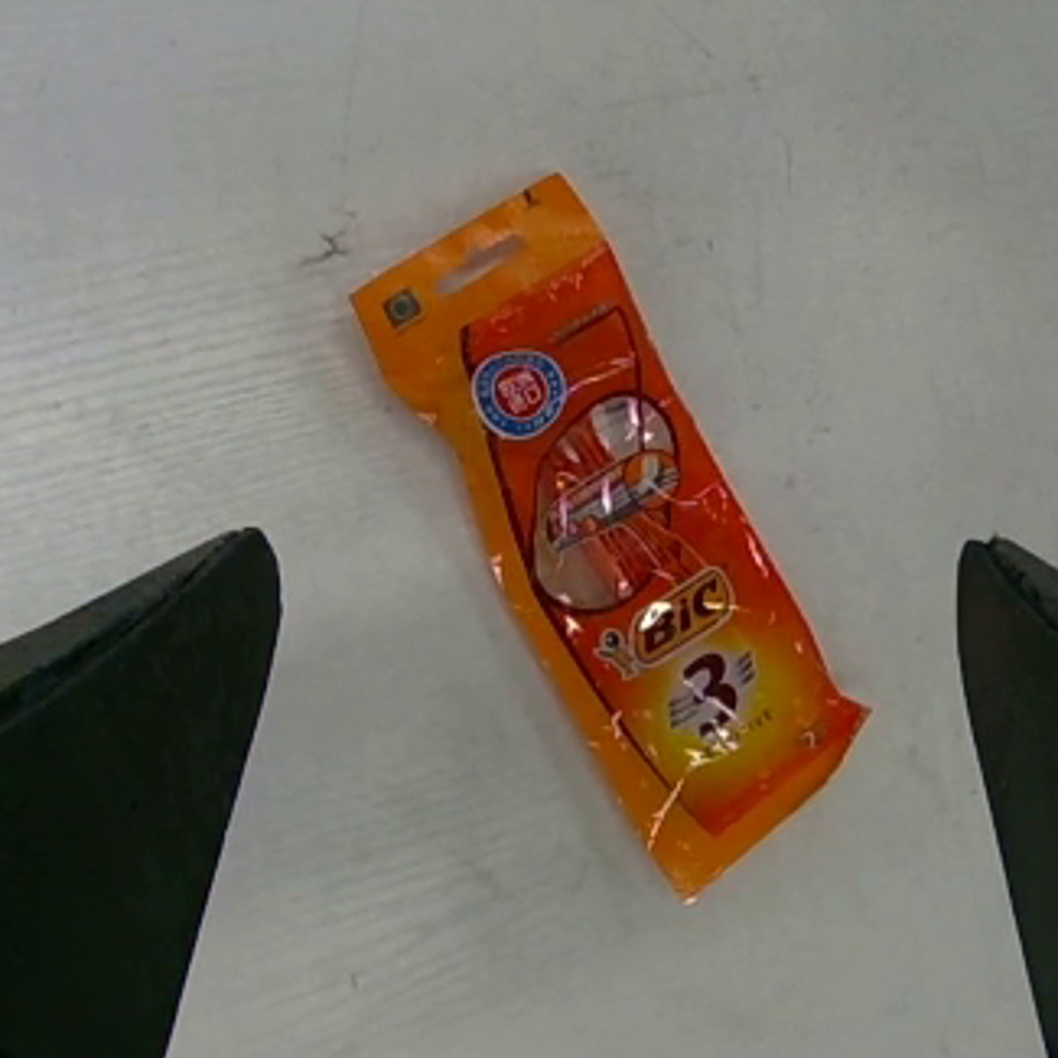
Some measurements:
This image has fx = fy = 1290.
[request] Can the hand, opened 1 inch, get around the orange packet @ <639, 577>? Return JSON.
[reply] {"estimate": false}
[request] How much length does the orange packet @ <639, 577> have, in inches? Return JSON.
[reply] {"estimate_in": 7.1}
